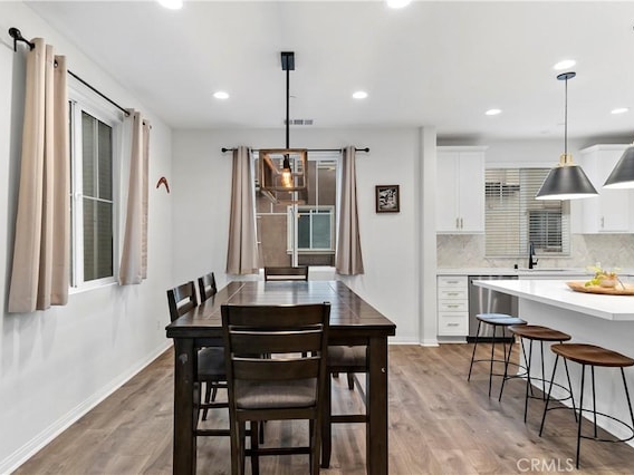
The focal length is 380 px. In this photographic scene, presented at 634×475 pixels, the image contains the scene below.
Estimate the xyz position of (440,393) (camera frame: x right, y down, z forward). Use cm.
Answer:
(104, 132, 322)

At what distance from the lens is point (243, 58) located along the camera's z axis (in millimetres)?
2856

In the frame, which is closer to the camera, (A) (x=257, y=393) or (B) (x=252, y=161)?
(A) (x=257, y=393)

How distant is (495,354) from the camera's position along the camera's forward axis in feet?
14.5

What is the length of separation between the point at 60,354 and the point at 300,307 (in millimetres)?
1928

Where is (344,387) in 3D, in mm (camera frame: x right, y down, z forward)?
(237, 1311, 3296)

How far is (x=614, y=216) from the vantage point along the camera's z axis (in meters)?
4.95

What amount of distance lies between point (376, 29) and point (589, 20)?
4.33 feet

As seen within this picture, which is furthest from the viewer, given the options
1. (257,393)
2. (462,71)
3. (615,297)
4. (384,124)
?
(384,124)

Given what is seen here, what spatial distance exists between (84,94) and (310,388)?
2675 mm

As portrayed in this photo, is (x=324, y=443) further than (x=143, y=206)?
No

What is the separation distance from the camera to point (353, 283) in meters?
4.74

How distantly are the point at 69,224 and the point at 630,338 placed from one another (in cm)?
371

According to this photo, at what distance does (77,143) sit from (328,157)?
9.41 feet

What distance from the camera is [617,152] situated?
487 centimetres

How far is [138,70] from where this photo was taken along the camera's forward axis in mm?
3038

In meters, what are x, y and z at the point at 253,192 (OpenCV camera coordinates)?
(-0.79, -0.56, 4.67)

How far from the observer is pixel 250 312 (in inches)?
63.2

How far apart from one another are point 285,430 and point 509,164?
462cm

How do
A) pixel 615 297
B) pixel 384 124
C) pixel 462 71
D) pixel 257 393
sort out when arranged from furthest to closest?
pixel 384 124 → pixel 462 71 → pixel 615 297 → pixel 257 393

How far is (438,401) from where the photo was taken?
303 cm

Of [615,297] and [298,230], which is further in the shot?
[298,230]

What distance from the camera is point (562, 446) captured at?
2.38 meters
